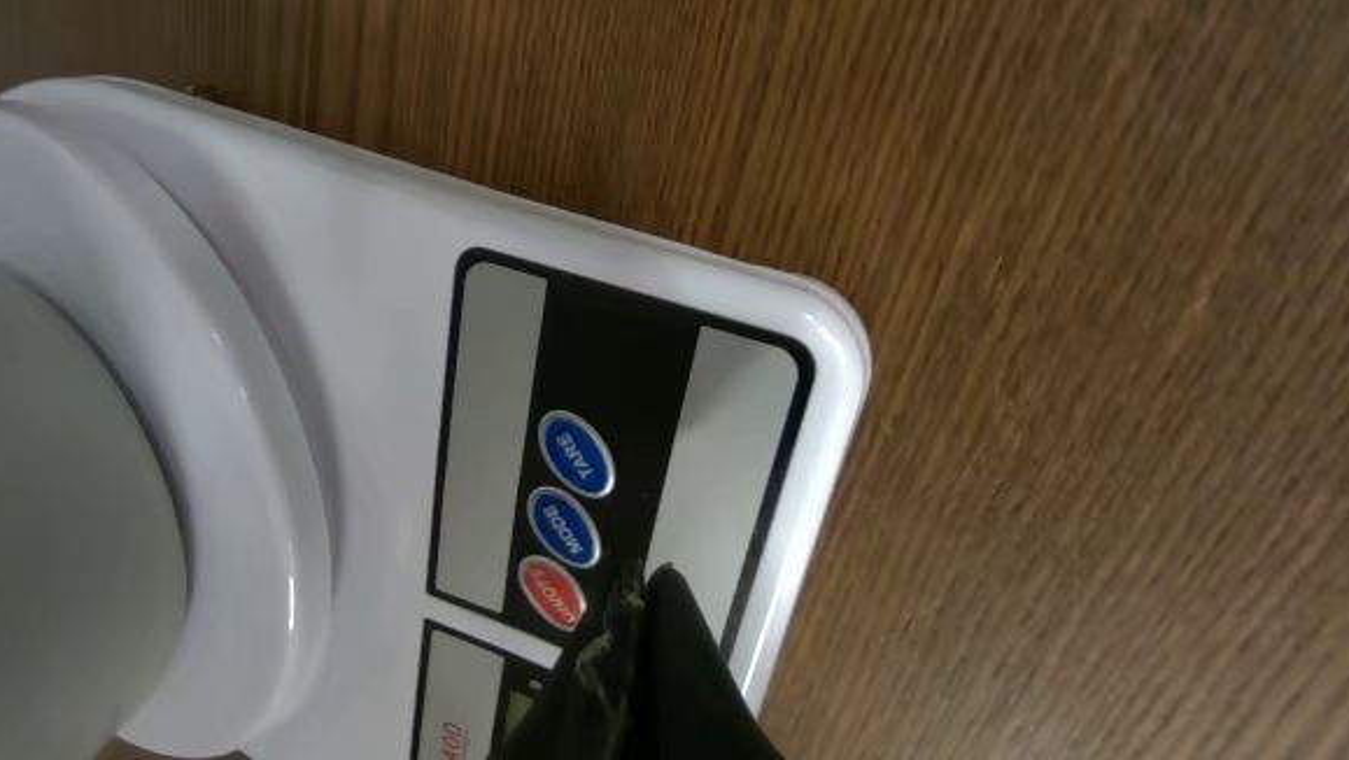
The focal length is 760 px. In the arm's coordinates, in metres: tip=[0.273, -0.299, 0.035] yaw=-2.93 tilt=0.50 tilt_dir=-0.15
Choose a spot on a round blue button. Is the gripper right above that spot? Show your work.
Round blue button: pixel (576, 455)
Spot straight below the gripper: (723, 523)
Error right in the image ≈ -0.024 m
Error up in the image ≈ 0.008 m
Image right, in the arm's axes = (cos(yaw), sin(yaw)) = (cos(-2.93), sin(-2.93)) = (-0.978, -0.210)
Image up, in the arm's axes = (-sin(yaw), cos(yaw)) = (0.210, -0.978)
Move = error right × image right + error up × image up = -0.024 × (-0.978, -0.210) + 0.008 × (0.210, -0.978) = (0.025, -0.003) m
Goal = tip + move = (0.273, -0.299) + (0.025, -0.003) = (0.298, -0.302) m
Distance to move = √(0.025² + (-0.003)²) = 0.025 m
Lined up (within 0.02 m)? 0.025 ≥ 0.02, so no
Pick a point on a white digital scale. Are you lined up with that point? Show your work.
White digital scale: pixel (483, 399)
Spot straight below the gripper: (723, 523)
Error right in the image ≈ -0.041 m
Error up in the image ≈ 0.016 m
Image right, in the arm's axes = (cos(yaw), sin(yaw)) = (cos(-2.93), sin(-2.93)) = (-0.978, -0.210)
Image up, in the arm's axes = (-sin(yaw), cos(yaw)) = (0.210, -0.978)
Move = error right × image right + error up × image up = -0.041 × (-0.978, -0.210) + 0.016 × (0.210, -0.978) = (0.043, -0.007) m
Goal = tip + move = (0.273, -0.299) + (0.043, -0.007) = (0.316, -0.306) m
Distance to move = √(0.043² + (-0.007)²) = 0.044 m
Lined up (within 0.02 m)? 0.044 ≥ 0.02, so no
